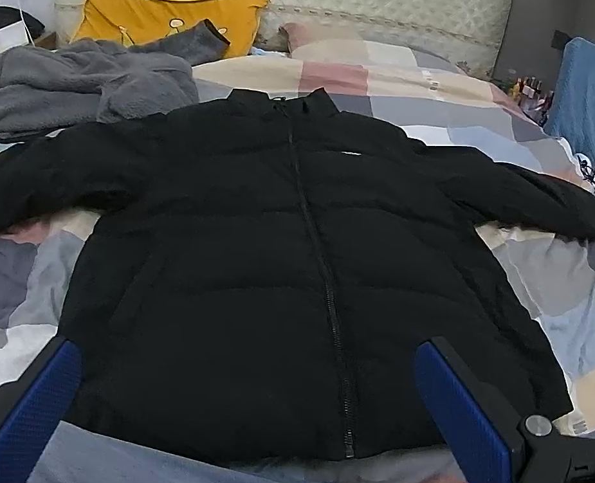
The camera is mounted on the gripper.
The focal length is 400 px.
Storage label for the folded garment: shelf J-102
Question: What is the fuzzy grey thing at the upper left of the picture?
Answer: It is a grey fleecy garment lying on the bed.

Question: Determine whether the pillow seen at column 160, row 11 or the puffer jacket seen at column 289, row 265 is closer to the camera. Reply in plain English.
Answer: The puffer jacket, I think.

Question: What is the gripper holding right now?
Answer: Nothing

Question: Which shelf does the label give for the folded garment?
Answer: The label gives shelf J-102.

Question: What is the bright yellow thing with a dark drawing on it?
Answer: It looks like a yellow cushion or a piece of yellow fabric.

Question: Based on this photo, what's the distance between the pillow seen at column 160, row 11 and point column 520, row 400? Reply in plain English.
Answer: My estimate is 126.0 cm.

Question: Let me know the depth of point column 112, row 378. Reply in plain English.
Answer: Maybe 27.8 cm.

